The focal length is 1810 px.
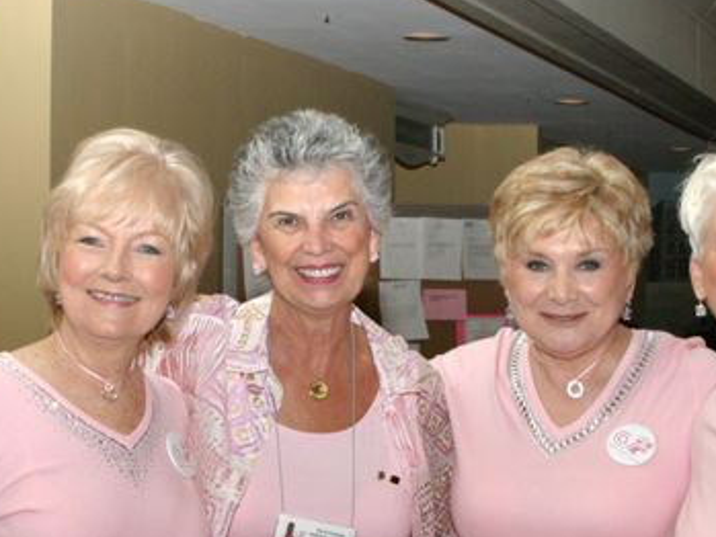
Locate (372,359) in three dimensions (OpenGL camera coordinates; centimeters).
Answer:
(2, -15, -300)

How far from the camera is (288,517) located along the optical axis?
277 centimetres

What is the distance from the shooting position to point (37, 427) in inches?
94.5

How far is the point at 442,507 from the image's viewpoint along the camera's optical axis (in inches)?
113

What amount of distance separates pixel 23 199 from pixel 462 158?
20.0 ft

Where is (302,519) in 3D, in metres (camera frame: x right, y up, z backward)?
(-0.09, -0.39, -2.77)

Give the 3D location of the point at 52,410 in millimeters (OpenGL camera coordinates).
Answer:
(-408, -191, -2427)

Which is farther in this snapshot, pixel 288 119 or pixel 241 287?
pixel 241 287

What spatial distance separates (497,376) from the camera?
2924 millimetres

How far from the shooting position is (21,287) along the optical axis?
7.09 m

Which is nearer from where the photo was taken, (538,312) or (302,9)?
(538,312)

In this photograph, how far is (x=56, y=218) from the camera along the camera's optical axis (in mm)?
2532

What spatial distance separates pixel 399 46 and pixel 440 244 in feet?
3.44

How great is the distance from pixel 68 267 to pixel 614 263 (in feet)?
2.85

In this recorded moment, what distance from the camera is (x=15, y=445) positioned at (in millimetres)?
2376

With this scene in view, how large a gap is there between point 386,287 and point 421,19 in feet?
4.08

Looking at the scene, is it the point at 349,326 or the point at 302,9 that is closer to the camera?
the point at 349,326

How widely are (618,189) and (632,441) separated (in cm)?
41

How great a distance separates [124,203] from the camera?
2502 mm

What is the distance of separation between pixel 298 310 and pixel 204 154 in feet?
16.8

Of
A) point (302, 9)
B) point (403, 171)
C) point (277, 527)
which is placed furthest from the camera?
point (403, 171)

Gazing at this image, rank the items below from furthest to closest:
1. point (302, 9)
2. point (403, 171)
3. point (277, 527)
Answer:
point (403, 171) > point (302, 9) > point (277, 527)

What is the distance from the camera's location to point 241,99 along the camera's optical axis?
828 cm
